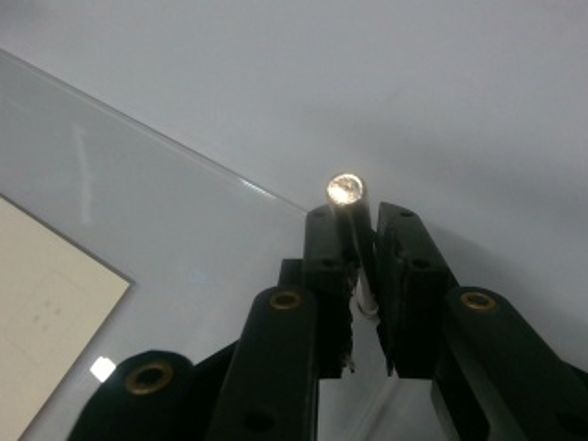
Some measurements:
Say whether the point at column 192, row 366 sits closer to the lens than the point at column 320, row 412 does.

Yes.

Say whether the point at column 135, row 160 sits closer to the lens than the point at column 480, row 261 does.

No.

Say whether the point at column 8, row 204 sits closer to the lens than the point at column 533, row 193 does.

No.

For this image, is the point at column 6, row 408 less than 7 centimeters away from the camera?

No.

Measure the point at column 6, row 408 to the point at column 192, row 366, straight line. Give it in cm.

11.5 centimeters.

